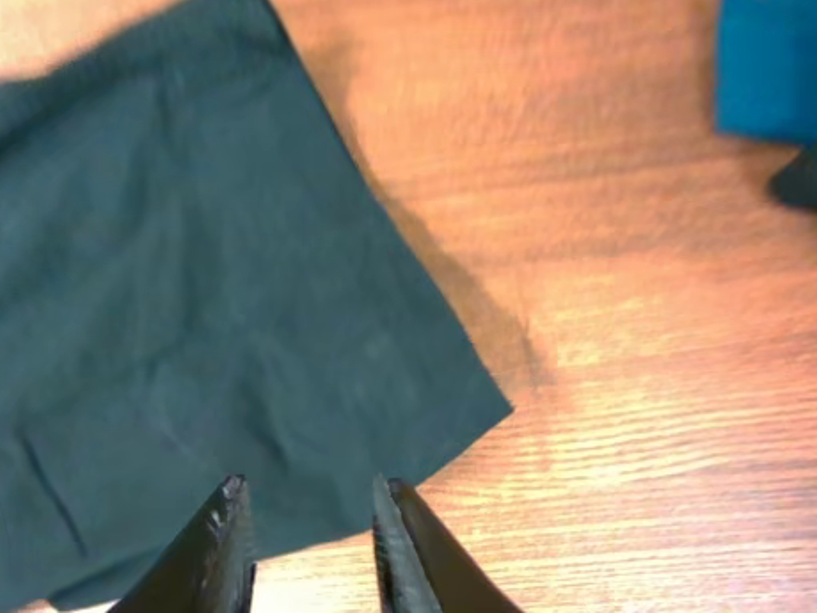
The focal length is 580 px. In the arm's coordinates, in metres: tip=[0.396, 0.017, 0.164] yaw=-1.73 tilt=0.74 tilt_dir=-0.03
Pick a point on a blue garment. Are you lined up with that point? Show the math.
Blue garment: at (794, 29)
Spot straight below the gripper: (367, 486)
Offset right in the picture ≈ 0.213 m
Offset up in the picture ≈ 0.214 m
Picture right, in the arm's axes = (cos(yaw), sin(yaw)) = (cos(-1.73), sin(-1.73)) = (-0.159, -0.987)
Picture up, in the arm's axes = (-sin(yaw), cos(yaw)) = (0.987, -0.159)
Move = offset right × picture right + offset up × picture up = 0.213 × (-0.159, -0.987) + 0.214 × (0.987, -0.159) = (0.177, -0.244) m
New position = tip + move = (0.396, 0.017) + (0.177, -0.244) = (0.573, -0.227) m
Length of the move = √(0.177² + (-0.244)²) = 0.301 m
Lined up (within 0.02 m)? 0.301 ≥ 0.02, so no
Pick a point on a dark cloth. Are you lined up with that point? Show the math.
Dark cloth: at (107, 310)
Spot straight below the gripper: (367, 486)
Offset right in the picture ≈ -0.129 m
Offset up in the picture ≈ 0.082 m
Picture right, in the arm's axes = (cos(yaw), sin(yaw)) = (cos(-1.73), sin(-1.73)) = (-0.159, -0.987)
Picture up, in the arm's axes = (-sin(yaw), cos(yaw)) = (0.987, -0.159)
Move = offset right × picture right + offset up × picture up = -0.129 × (-0.159, -0.987) + 0.082 × (0.987, -0.159) = (0.101, 0.114) m
New position = tip + move = (0.396, 0.017) + (0.101, 0.114) = (0.497, 0.131) m
Length of the move = √(0.101² + 0.114²) = 0.152 m
Lined up (within 0.02 m)? 0.152 ≥ 0.02, so no
